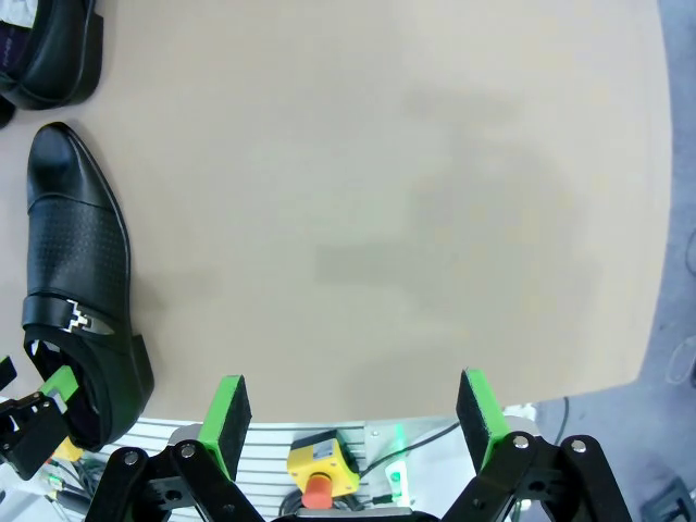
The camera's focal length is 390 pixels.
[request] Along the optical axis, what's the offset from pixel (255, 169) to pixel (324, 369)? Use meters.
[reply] 0.052m
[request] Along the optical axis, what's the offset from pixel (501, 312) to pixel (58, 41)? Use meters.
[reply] -0.119m
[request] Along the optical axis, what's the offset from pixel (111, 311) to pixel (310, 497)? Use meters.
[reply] 0.162m
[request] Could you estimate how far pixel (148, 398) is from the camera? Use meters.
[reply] 0.322m
